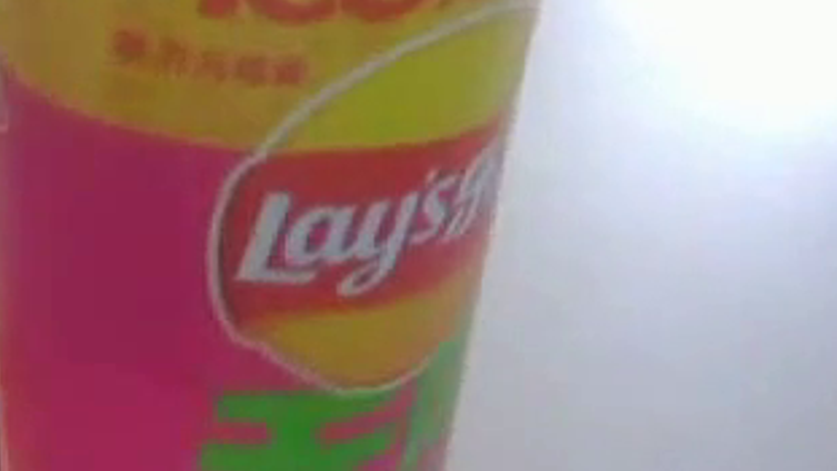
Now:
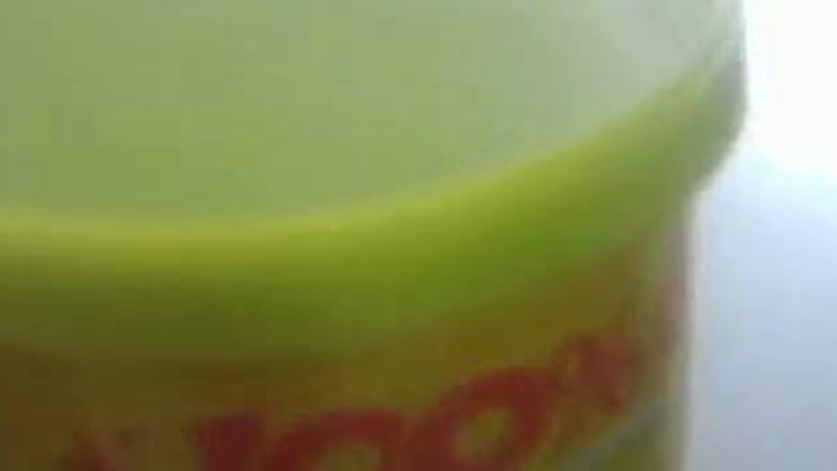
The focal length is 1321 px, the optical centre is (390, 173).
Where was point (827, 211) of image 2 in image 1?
[734, 47]
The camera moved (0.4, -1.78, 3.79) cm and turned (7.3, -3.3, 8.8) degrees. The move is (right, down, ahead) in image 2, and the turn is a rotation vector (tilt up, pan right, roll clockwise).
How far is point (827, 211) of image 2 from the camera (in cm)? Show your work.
Same point in image 1: (734, 47)
Lens distortion: small
Without the rotation = (734, 47) rotated by (-7.3, 3.3, -8.8) degrees = (803, 157)
Shift in y = 157 − 211 = -54 px
Pixels from centre = 157 − 173 = -16 px
Depth = (focal length × move down − pixels from centre × move ahead) / shift = (1321 × (-1.78) − (-16) × 3.79) / (-54) = (-2351.38 − (-60.64)) / (-54) = -2290.74 / (-54) = 42.4 cm
